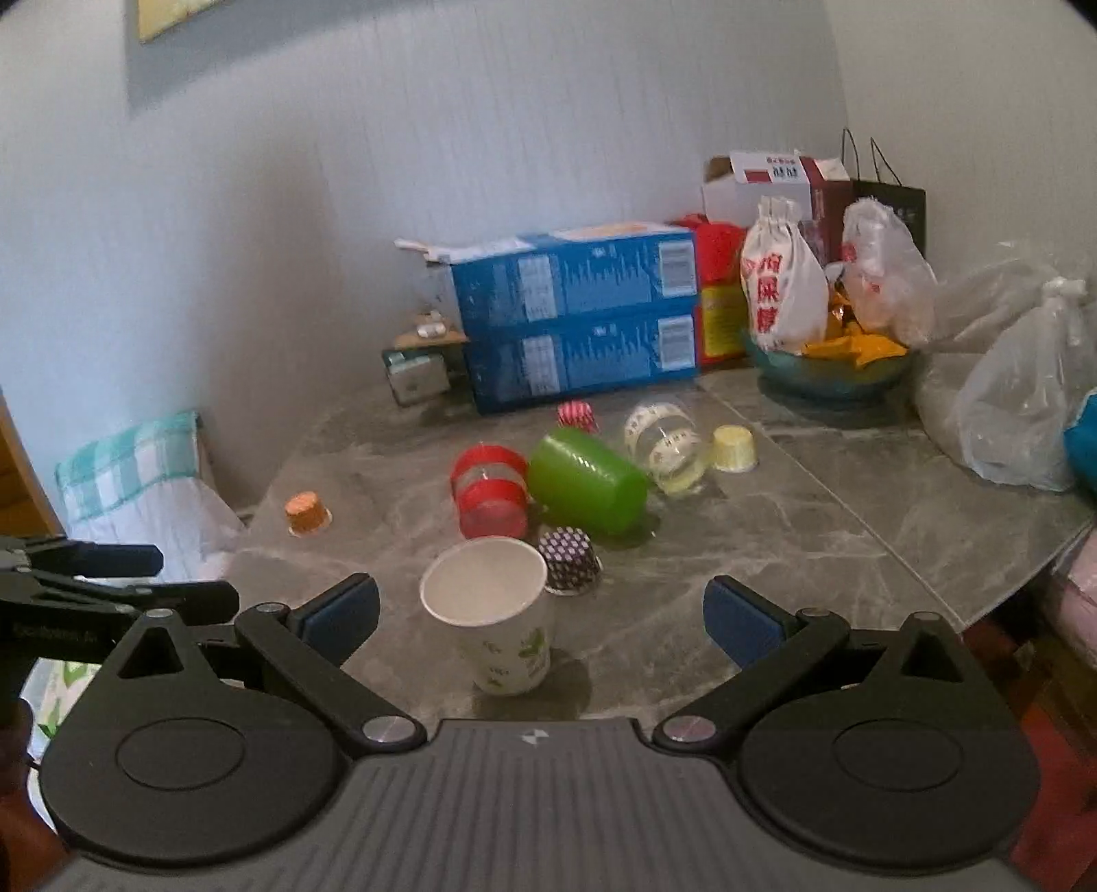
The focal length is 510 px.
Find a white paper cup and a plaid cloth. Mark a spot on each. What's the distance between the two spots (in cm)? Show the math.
White paper cup: pixel (485, 589), depth ≈ 29.7 cm
Plaid cloth: pixel (108, 472), depth ≈ 75.0 cm
Gap across the image ≈ 82.6 cm
Depth gap = 75.0 − 29.7 = 45.3 cm
Distance = √(gap across the image² + depth gap²) = √(82.6² + 45.3²) = 94.2 cm
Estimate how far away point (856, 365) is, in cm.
46.0
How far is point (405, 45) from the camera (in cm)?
62.8
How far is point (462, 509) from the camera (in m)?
0.400
